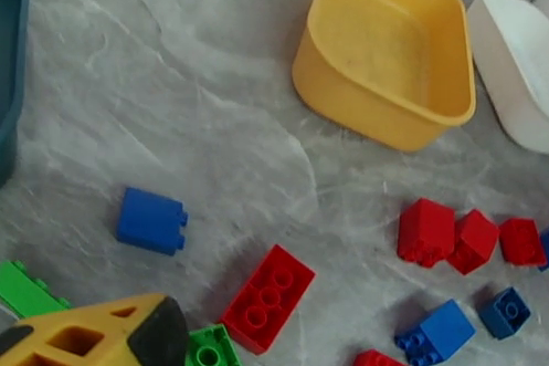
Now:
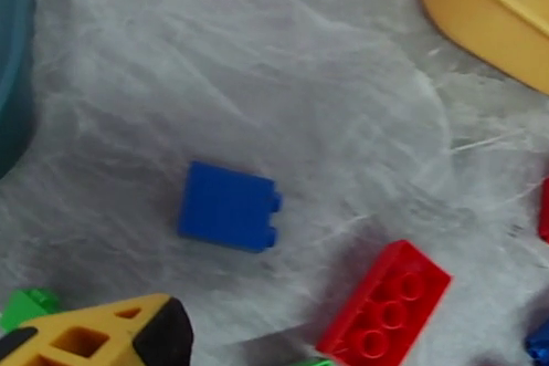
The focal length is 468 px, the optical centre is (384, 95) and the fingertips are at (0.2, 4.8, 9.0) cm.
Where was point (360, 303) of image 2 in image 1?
[244, 285]
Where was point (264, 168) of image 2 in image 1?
[177, 199]
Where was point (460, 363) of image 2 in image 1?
[336, 349]
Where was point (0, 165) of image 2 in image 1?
out of view
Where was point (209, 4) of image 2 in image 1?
[137, 88]
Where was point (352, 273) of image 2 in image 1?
[241, 273]
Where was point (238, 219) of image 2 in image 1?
[158, 229]
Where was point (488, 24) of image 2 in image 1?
[341, 97]
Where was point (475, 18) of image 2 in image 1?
[330, 93]
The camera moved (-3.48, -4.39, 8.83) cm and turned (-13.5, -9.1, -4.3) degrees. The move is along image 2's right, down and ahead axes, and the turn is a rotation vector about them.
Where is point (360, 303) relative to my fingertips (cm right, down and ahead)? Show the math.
In image 1: (244, 285)
Lens distortion: small
Without the rotation = (244, 285) rotated by (13.5, 9.1, 4.3) degrees = (319, 154)
Disparity in y = 154 - 303 = -149 px
Pixels from centre = 154 - 95 = 59 px
Depth = (focal length × move down - pixels from centre × move ahead) / disparity = (468 × (-4.39) - 59 × 8.83) / (-149) = (-2054.52 - 520.97) / (-149) = -2575.49 / (-149) = 17.3 cm
Right of the camera ≈ -0.9 cm
Down from the camera ≈ 8.2 cm
Offset = (right, down, depth) - fingertips = (-0.9, 8.2, 17.3) - (0.2, 4.8, 9.0) = (-1.1, 3.4, 8.3) cm
Between the fingers? no
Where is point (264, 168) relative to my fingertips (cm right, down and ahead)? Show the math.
In image 1: (177, 199)
Lens distortion: too large to triangulate
Depth by eye ≈ 21.2 cm
Right of the camera ≈ -5.6 cm
Down from the camera ≈ 3.4 cm
Offset = (right, down, depth) - fingertips = (-5.6, 3.4, 21.2) - (0.2, 4.8, 9.0) = (-5.8, -1.4, 12.2) cm
Between the fingers? no
